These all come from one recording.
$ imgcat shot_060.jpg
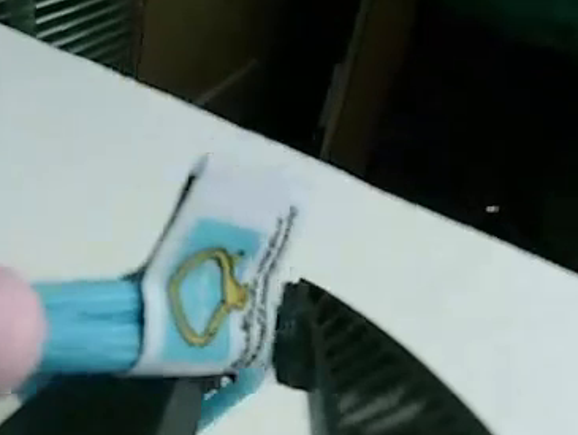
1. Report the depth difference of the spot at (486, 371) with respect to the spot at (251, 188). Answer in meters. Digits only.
0.167
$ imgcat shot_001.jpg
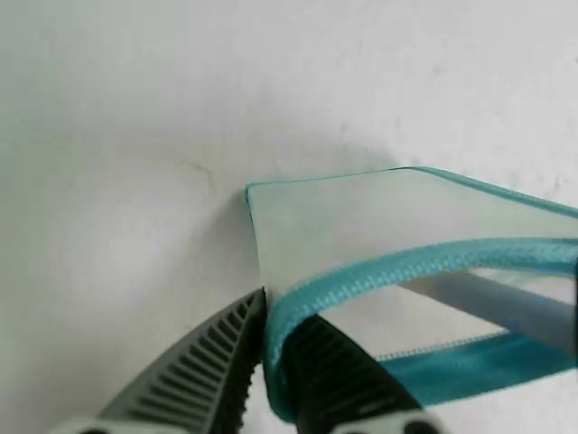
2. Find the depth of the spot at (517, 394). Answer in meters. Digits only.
0.289
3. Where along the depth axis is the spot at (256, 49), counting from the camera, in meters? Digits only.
0.312
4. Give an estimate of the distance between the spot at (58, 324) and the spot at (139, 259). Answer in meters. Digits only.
0.074
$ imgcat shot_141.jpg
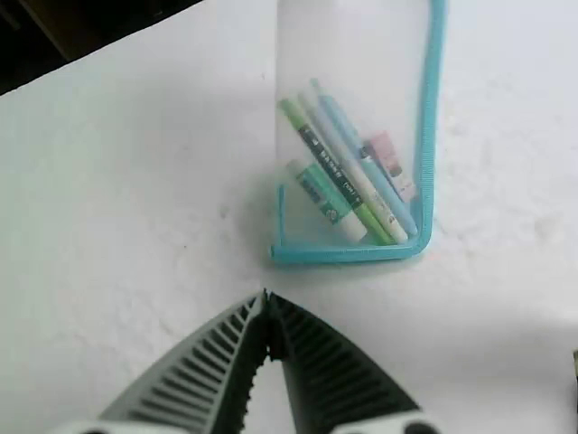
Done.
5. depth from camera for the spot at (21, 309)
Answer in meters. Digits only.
0.375
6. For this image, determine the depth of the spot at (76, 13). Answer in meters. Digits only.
1.349
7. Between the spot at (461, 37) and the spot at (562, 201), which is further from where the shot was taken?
spot at (461, 37)
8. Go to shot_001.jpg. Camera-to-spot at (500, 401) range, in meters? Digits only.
0.288
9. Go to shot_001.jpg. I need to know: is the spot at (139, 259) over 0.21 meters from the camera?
Yep
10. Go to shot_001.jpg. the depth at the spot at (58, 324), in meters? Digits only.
0.296
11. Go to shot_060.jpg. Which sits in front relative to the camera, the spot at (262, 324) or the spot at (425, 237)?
spot at (262, 324)
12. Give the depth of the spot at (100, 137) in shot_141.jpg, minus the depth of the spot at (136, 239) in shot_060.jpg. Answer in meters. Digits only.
0.126
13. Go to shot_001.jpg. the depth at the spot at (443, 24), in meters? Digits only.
0.311
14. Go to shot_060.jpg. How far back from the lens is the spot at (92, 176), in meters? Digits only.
0.330
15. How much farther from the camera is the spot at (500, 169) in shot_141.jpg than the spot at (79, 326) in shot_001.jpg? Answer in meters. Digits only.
0.046
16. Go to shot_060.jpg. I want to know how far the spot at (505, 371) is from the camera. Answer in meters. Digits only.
0.296
